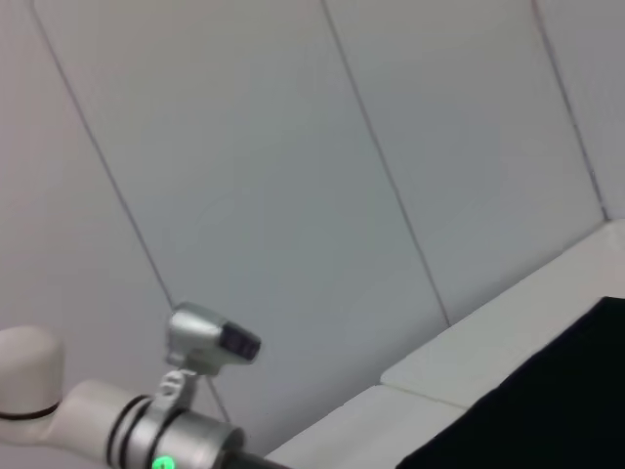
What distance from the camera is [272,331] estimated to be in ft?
2.853

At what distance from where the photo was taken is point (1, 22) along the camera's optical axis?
28.43 inches

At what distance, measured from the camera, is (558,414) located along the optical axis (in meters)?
0.595

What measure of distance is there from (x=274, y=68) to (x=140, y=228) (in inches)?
11.66

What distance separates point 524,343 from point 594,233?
396mm

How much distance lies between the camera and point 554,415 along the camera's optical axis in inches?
23.44

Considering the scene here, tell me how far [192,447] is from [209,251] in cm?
43.0

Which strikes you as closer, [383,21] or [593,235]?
[383,21]

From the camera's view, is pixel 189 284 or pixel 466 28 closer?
pixel 189 284

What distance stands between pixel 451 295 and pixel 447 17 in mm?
451

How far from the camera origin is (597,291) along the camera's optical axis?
83.8cm

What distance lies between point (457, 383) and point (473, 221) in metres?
0.328

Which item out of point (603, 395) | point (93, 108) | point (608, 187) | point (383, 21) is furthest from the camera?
point (608, 187)

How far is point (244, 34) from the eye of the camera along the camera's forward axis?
32.97 inches

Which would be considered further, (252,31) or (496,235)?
(496,235)

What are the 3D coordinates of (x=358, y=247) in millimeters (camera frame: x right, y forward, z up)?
(63, 917, -18)

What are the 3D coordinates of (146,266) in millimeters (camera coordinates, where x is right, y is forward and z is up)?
(-231, 800, -41)

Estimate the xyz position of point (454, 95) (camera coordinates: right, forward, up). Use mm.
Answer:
(222, 968, 229)

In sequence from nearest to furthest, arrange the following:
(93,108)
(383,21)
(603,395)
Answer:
(603,395) < (93,108) < (383,21)

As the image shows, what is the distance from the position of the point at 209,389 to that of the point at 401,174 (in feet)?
1.435

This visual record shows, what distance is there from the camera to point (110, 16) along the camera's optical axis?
770 millimetres

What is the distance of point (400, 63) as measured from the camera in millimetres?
929

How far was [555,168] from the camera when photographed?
3.444 ft
